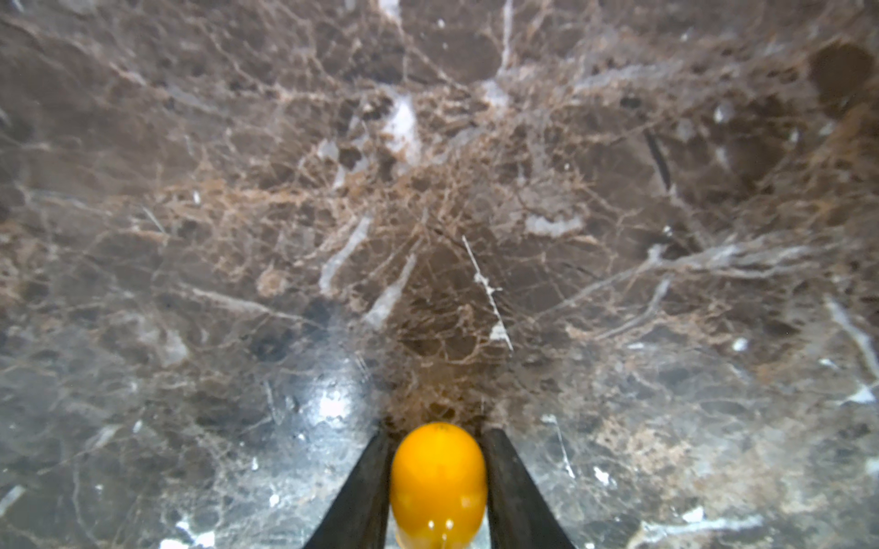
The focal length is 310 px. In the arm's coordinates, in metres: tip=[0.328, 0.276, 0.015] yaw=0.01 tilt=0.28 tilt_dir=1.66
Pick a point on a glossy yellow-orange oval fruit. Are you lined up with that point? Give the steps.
Glossy yellow-orange oval fruit: at (437, 470)
Spot straight below the gripper: (436, 448)
Gap right in the picture: about 0.001 m
Gap up in the picture: about 0.007 m (as if seen from straight overhead; perspective puts the point's pixel below the landing spot)
Picture right, in the arm's axes = (cos(yaw), sin(yaw)) = (cos(0.01), sin(0.01)) = (1.000, 0.010)
Picture up, in the arm's axes = (-sin(yaw), cos(yaw)) = (-0.010, 1.000)
Move = gap right * picture right + gap up * picture up = 0.001 * (1.000, 0.010) + 0.007 * (-0.010, 1.000) = (0.001, 0.007) m
Target = tip + move = (0.328, 0.276) + (0.001, 0.007) = (0.329, 0.283) m
Length of the move = sqrt(0.001^2 + 0.007^2) = 0.007 m
Lined up (within 0.02 m)? 0.007 < 0.02, so yes
